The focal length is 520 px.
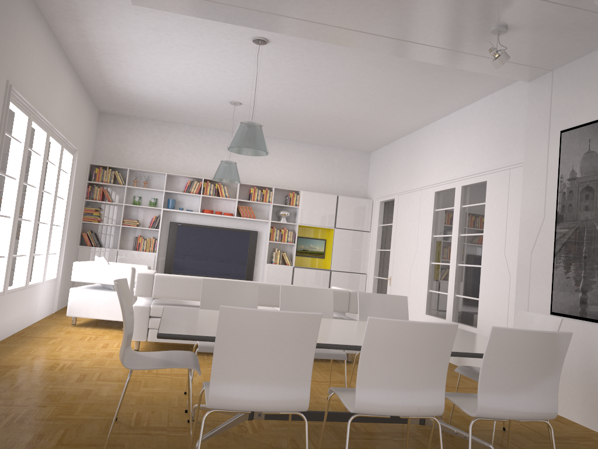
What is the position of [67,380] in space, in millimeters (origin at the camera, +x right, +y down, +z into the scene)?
(-1887, 1356, 4218)

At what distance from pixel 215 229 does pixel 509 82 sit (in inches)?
227

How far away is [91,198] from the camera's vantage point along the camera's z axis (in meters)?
9.22

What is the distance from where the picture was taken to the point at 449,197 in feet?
24.5

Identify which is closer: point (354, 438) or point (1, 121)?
point (354, 438)

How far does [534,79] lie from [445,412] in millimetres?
3575

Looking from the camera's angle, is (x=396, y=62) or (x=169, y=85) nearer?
(x=396, y=62)

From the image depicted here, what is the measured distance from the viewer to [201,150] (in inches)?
394

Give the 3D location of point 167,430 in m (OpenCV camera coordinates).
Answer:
(-0.84, 1.38, 3.30)

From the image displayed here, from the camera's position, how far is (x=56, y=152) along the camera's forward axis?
7.04 metres

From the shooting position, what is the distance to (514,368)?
2.65 metres

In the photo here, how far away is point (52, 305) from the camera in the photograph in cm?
763

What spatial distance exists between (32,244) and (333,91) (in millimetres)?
4316

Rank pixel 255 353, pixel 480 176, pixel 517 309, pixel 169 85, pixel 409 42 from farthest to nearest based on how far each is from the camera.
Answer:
pixel 169 85 → pixel 480 176 → pixel 517 309 → pixel 409 42 → pixel 255 353

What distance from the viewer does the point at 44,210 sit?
22.1 feet

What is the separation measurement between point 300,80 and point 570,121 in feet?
10.9

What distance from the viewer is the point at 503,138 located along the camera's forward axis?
627cm

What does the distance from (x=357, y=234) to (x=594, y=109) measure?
5.88 meters

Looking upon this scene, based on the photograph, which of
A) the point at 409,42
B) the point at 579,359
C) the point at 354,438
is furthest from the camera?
the point at 409,42

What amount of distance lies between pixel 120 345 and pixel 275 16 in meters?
3.90

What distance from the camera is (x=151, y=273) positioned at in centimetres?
565

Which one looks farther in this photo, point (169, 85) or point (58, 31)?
point (169, 85)

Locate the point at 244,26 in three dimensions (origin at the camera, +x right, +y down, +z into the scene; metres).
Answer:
(-0.52, -1.79, 4.97)
